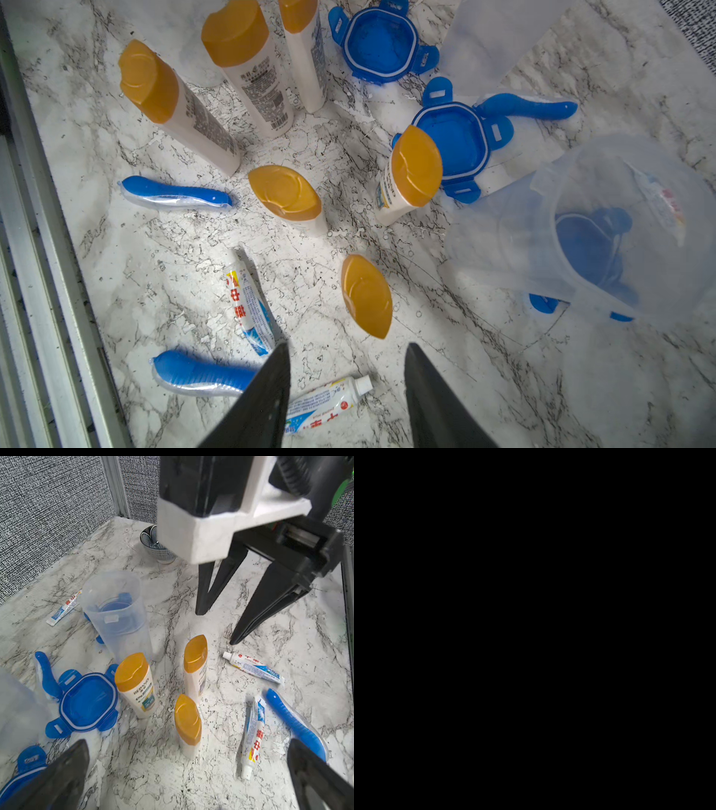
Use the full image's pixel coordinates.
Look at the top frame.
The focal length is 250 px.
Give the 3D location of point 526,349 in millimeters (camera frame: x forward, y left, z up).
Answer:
(241, -172, -119)

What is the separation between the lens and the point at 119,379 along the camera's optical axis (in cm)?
22.7

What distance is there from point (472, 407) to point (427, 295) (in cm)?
10.0

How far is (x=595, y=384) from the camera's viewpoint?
0.238 meters

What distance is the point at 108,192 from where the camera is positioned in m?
0.256

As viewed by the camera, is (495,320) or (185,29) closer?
(495,320)

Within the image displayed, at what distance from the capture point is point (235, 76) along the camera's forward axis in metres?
0.177

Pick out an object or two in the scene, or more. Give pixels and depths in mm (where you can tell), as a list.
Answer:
- orange cap (366, 297)
- tube (325, 402): 220 mm

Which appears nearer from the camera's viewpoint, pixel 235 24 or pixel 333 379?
pixel 235 24

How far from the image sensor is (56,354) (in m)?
0.229

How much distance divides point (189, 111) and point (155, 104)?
0.025 meters

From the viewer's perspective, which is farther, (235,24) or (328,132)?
(328,132)

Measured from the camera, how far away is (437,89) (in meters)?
0.271

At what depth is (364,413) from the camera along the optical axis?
22.7 centimetres

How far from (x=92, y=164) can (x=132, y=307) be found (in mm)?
146

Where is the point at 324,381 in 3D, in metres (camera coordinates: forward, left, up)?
(0.231, 0.023, -0.141)

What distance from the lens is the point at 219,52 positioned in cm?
15.8

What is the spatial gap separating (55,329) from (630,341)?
0.552m
